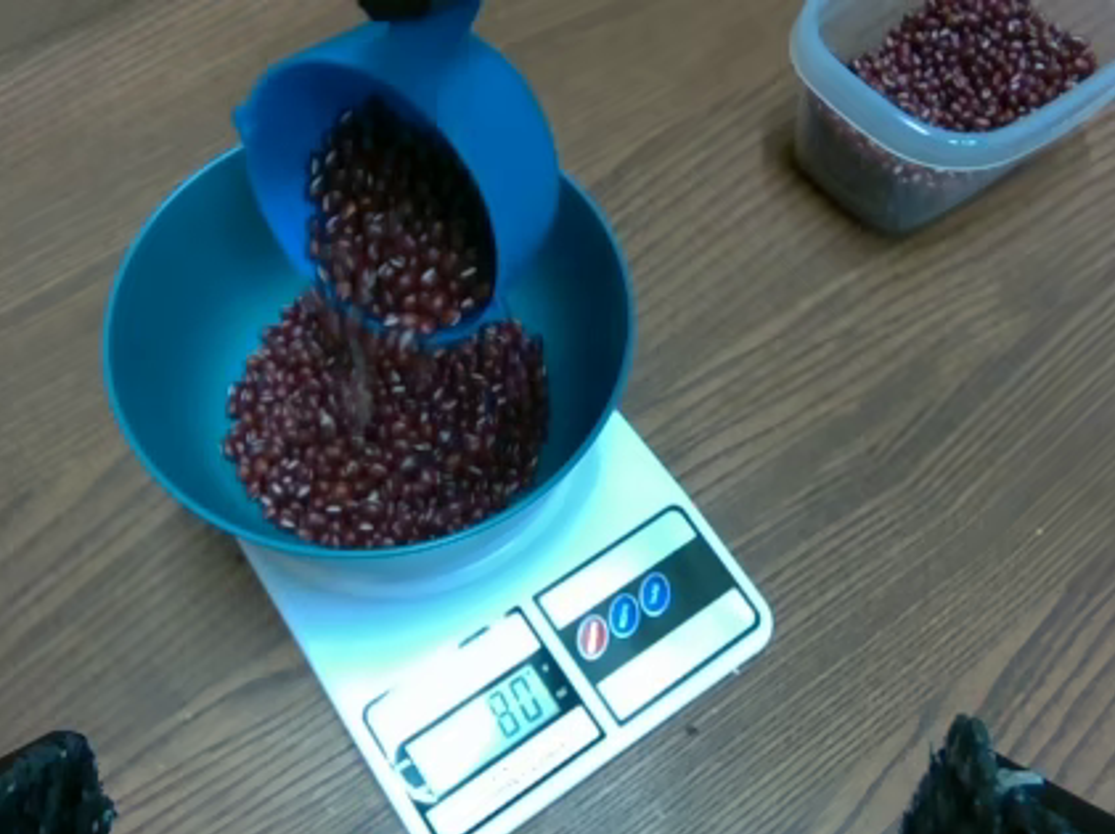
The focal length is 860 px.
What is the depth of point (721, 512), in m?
0.355
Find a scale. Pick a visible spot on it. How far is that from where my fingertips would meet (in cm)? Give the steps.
Where the fingertips would meet: at (515, 783), depth ≈ 9.5 cm
Scale: at (507, 665), depth ≈ 30.9 cm
Ahead = object depth - fingertip depth = 30.9 - 9.5 = 21.4 cm
Right of the fingertips ≈ -0.5 cm
Down from the fingertips ≈ 3.3 cm
Straight-line distance = sqrt(ahead^2 + right^2 + down^2) = sqrt(21.4^2 + (-0.5)^2 + 3.3^2) = 21.7 cm
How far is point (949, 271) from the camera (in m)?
0.407
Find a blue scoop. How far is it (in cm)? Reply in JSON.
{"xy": [419, 64], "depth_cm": 21.6}
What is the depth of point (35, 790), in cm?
8.3
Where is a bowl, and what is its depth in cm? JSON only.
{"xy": [207, 279], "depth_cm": 31.0}
